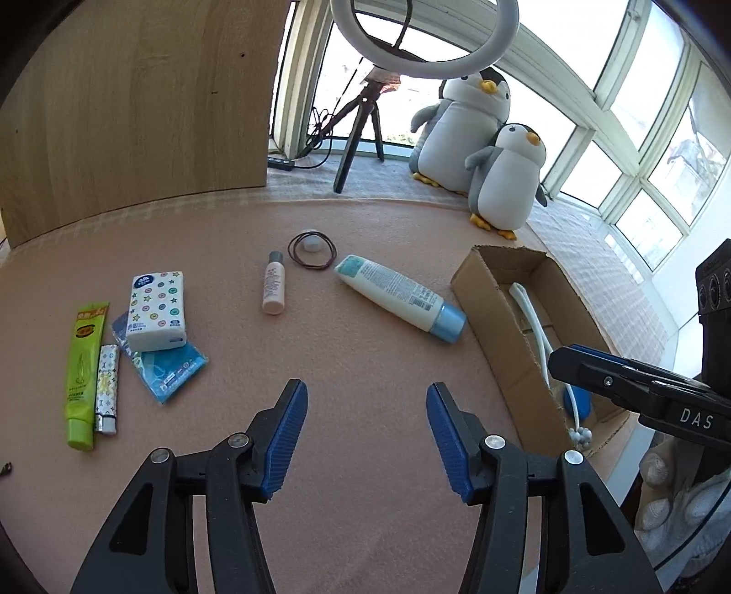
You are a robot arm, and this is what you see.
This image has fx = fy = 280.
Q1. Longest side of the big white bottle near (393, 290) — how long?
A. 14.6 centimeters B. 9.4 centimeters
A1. A. 14.6 centimeters

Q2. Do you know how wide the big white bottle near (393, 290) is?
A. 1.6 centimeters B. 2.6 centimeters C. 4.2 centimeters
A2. C. 4.2 centimeters

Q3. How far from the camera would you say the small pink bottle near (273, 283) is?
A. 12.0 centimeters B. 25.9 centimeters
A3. B. 25.9 centimeters

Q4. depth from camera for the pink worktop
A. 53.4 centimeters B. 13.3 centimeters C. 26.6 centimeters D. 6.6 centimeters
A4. C. 26.6 centimeters

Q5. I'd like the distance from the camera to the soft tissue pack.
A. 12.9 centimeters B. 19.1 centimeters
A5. B. 19.1 centimeters

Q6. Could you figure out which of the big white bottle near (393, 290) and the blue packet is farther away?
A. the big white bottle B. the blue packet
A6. A. the big white bottle

